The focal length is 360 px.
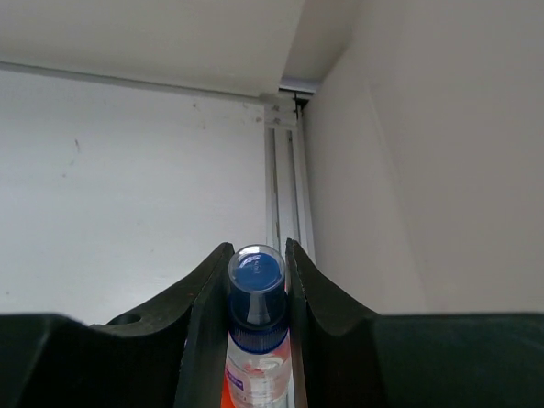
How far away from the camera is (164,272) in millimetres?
427

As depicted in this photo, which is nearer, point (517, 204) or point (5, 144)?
point (517, 204)

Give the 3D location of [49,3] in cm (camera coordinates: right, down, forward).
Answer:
(-29.0, -26.1, 46.6)

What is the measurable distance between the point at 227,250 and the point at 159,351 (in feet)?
0.265

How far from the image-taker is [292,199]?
21.28 inches

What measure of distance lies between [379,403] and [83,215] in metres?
0.473

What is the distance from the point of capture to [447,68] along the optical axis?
1.009ft

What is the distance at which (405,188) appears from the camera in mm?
372

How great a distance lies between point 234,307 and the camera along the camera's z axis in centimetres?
11.3

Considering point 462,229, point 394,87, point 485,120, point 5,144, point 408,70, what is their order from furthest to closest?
point 5,144 > point 394,87 > point 408,70 > point 462,229 > point 485,120

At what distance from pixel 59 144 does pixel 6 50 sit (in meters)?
0.186

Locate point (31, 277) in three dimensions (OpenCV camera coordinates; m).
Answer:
(-0.263, 0.080, 0.393)

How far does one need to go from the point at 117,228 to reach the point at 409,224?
335mm

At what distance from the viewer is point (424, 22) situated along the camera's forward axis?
339 millimetres

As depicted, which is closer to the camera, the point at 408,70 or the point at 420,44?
the point at 420,44

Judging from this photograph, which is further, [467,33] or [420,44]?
[420,44]

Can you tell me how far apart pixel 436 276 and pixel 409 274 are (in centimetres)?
3.4

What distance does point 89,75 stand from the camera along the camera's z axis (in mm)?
552

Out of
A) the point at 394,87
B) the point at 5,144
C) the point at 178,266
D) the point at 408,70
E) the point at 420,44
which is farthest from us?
the point at 5,144

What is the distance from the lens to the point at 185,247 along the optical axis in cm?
44.8

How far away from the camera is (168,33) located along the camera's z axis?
0.509 m

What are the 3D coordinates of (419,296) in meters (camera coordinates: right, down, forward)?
(0.136, 0.086, 0.333)

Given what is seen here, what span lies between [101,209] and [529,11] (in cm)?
45.7
